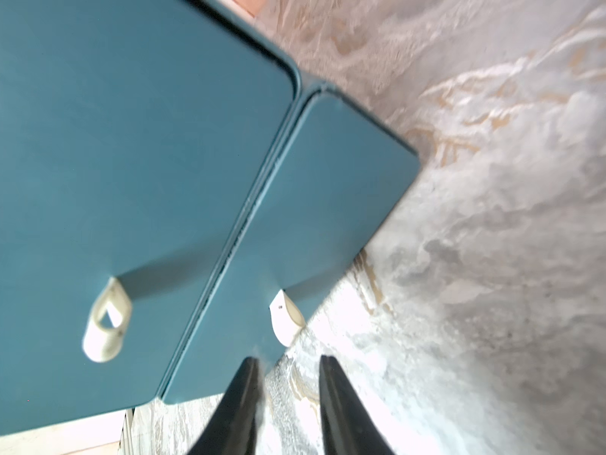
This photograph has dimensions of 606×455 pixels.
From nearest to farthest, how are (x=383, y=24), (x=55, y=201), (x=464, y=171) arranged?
1. (x=55, y=201)
2. (x=464, y=171)
3. (x=383, y=24)

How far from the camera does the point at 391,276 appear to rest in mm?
132

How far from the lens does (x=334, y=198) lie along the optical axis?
0.11 metres

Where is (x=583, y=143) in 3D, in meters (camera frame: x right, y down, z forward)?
(0.091, -0.026, 0.087)

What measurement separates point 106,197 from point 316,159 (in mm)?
64

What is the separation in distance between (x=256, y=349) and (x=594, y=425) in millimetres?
137

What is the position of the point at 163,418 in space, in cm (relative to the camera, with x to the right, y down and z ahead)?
(-21.8, 27.7, 38.9)

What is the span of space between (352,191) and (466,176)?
4.9 centimetres

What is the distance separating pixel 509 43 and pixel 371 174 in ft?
0.24

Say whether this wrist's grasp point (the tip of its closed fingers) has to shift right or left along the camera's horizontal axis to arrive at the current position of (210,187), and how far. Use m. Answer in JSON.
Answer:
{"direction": "left", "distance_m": 0.025}

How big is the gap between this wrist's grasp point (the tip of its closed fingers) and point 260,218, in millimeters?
54

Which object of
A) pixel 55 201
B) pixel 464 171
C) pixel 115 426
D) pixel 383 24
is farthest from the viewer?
pixel 115 426

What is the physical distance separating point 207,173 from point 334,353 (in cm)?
12.5

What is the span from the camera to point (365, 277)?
144mm

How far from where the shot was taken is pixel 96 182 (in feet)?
0.20

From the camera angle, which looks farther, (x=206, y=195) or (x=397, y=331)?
(x=397, y=331)

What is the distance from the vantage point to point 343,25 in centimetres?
19.1

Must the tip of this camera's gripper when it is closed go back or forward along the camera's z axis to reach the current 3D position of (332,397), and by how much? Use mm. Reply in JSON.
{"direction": "back", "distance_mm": 20}

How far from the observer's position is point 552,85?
9.4 cm

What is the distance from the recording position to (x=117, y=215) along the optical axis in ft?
0.23

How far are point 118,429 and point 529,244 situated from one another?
79.4 centimetres

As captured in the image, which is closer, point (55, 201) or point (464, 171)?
point (55, 201)

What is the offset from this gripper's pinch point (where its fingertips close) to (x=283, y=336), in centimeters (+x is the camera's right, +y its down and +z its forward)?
(-0.6, -0.1, 2.5)

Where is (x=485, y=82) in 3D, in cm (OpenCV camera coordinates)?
(7.8, -5.8, 11.1)

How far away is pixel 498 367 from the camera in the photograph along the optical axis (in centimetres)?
9.5

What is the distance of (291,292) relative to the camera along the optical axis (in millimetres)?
135

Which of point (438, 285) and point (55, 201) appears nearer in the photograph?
point (55, 201)
